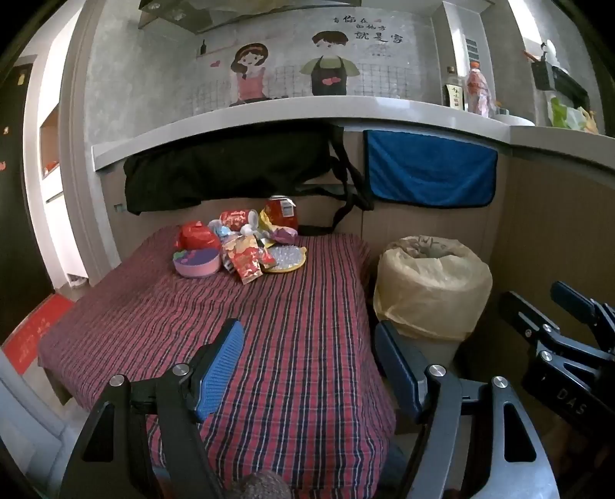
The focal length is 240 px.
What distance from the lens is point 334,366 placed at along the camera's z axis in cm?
24.2

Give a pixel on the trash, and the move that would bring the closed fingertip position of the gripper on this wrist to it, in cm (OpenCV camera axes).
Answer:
(238,245), offset (-12.6, -5.8, 28.9)

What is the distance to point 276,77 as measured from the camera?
0.87 metres

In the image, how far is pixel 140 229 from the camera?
68.3 centimetres

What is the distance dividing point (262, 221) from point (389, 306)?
314mm

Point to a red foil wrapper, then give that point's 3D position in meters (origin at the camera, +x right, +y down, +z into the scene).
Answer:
[196,234], at (-0.228, -0.050, 0.444)

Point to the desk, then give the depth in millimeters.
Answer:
[300, 364], 248 millimeters

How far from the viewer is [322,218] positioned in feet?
1.90

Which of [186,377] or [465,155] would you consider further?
[465,155]

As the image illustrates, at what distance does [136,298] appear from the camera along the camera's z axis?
35.5cm

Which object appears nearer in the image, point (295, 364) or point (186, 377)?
point (186, 377)

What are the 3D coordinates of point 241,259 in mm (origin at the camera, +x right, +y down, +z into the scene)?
(-117, 1, 409)

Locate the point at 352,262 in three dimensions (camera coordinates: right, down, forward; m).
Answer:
(0.086, 0.008, 0.450)

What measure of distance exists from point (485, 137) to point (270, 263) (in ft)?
1.93

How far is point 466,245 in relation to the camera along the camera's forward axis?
548 mm

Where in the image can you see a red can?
[282,213]

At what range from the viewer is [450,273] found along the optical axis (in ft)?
1.21

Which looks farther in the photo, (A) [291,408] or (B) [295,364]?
(B) [295,364]

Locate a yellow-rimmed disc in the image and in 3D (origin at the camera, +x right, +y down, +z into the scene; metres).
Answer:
(286, 259), at (-0.040, 0.001, 0.445)

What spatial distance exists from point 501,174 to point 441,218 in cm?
22.8

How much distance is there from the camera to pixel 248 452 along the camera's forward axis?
0.15m

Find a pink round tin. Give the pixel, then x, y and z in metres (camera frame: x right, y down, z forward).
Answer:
[196, 263], at (-0.208, 0.009, 0.407)

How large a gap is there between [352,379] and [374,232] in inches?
16.45
